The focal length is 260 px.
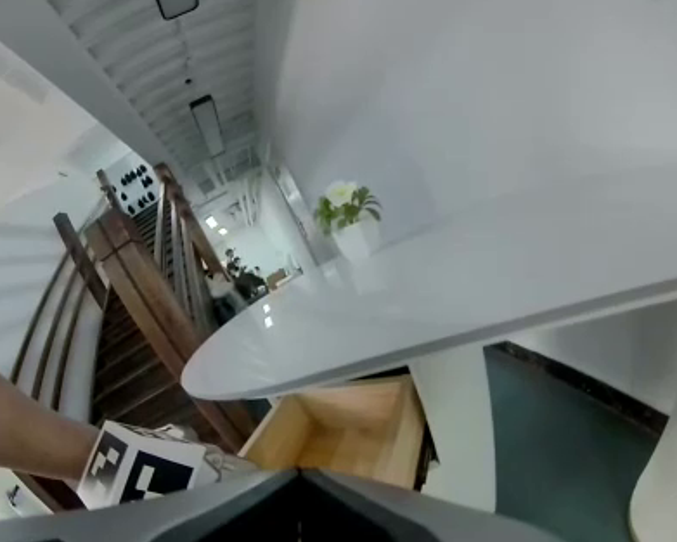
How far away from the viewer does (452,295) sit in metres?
0.204

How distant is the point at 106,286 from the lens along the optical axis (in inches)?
97.86

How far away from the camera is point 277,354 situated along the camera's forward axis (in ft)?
0.782

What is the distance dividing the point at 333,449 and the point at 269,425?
0.380ft

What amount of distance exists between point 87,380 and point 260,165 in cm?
388.7

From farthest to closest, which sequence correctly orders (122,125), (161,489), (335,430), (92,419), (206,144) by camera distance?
(206,144), (122,125), (92,419), (335,430), (161,489)

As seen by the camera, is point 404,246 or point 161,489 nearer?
point 161,489

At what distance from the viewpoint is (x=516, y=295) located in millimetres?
163

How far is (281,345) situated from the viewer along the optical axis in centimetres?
25.9

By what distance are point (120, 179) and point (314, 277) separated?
699.6 centimetres

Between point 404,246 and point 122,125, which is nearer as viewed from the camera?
point 404,246

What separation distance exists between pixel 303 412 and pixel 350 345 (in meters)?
0.312

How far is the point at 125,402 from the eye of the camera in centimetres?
144.0

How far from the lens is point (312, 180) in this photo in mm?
2587

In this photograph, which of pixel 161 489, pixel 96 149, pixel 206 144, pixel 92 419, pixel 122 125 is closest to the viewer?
pixel 161 489

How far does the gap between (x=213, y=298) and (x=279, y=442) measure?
7.214 ft

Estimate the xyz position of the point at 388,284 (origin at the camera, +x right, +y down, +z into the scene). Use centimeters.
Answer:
(5.7, 1.5, 29.6)

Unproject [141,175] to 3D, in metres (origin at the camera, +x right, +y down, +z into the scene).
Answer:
(-4.518, -2.525, 5.285)

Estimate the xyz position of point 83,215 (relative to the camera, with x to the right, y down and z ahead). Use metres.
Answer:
(-3.590, -1.055, 2.870)

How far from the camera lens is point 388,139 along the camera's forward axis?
130.5 centimetres

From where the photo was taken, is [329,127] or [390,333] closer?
[390,333]

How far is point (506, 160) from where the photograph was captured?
79.6 cm

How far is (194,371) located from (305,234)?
145.15 inches
